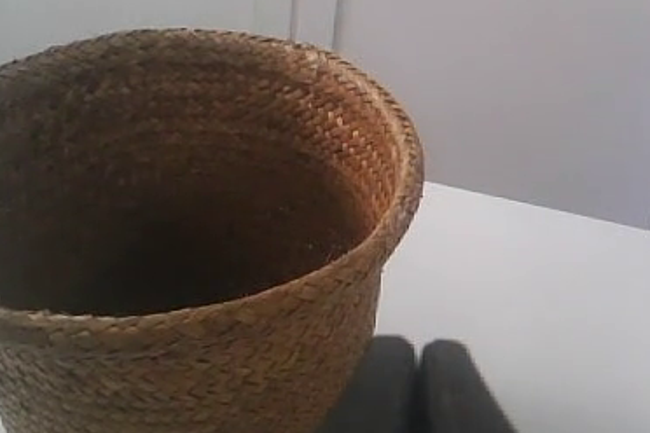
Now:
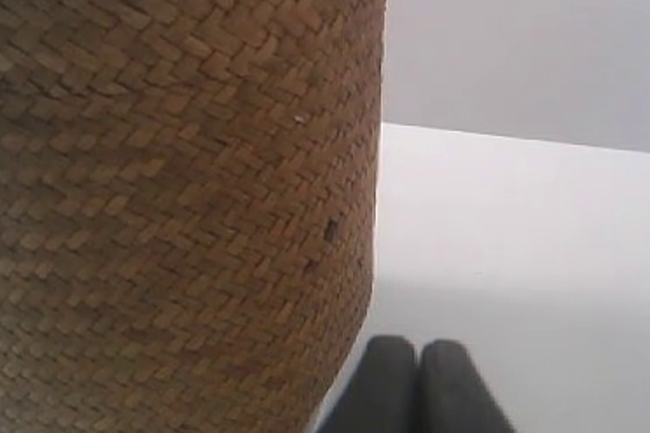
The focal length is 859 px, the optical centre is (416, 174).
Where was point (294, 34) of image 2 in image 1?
[311, 344]
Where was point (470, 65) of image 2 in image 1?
[487, 66]
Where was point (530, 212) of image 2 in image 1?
[506, 291]
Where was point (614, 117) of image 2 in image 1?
[615, 123]
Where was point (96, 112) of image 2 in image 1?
[175, 407]
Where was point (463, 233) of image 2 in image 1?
[448, 313]
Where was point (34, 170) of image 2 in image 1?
[130, 429]
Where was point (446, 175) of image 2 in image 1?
[442, 241]
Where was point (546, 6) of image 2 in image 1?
[562, 21]
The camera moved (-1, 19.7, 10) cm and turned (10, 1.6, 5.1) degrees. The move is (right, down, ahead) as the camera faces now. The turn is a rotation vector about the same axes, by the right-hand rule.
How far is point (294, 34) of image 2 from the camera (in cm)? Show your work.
Same point in image 1: (311, 344)
Lens distortion: small
Without the rotation = (311, 344) rotated by (-10, -1.6, -5.1) degrees = (304, 518)
Disparity in y = 518 - 34 = 484 px
Pixels from centre = 518 - 174 = 344 px
Depth = (focal length * move down - pixels from centre * move ahead) / disparity = (859 * 19.7 - 344 * 10) / 484 = (16922.3 - 3440) / 484 = 13482.3 / 484 = 27.9 cm
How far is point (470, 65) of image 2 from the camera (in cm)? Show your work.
Same point in image 1: (487, 66)
Lens distortion: small
Without the rotation = (487, 66) rotated by (-10, -1.6, -5.1) degrees = (459, 212)
Disparity in y = 212 - 65 = 147 px
Pixels from centre = 212 - 174 = 38 px
Depth = (focal length * move down - pixels from centre * move ahead) / disparity = (859 * 19.7 - 38 * 10) / 147 = (16922.3 - 380) / 147 = 16542.3 / 147 = 112.5 cm
